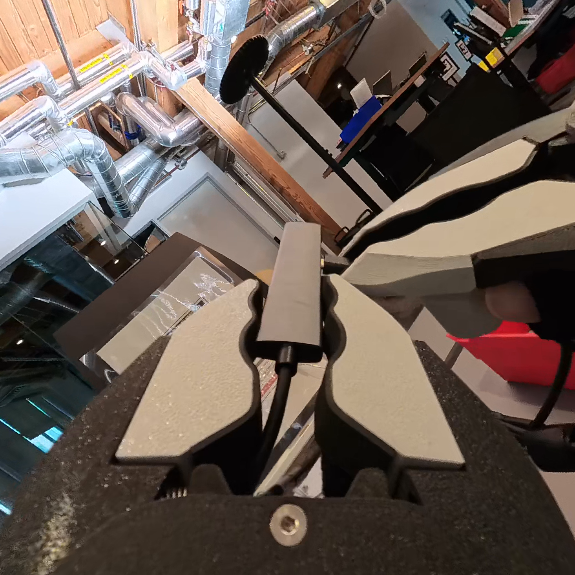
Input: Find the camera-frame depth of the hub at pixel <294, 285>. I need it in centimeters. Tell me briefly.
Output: Somewhere near 12 cm.
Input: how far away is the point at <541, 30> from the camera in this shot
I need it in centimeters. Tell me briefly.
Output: Roughly 353 cm.
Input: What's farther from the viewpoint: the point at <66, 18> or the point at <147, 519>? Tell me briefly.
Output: That would be the point at <66, 18>.
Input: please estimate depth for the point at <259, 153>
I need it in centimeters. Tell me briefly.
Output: Its depth is about 312 cm.
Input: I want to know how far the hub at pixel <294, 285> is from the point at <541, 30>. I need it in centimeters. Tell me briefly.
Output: 517 cm
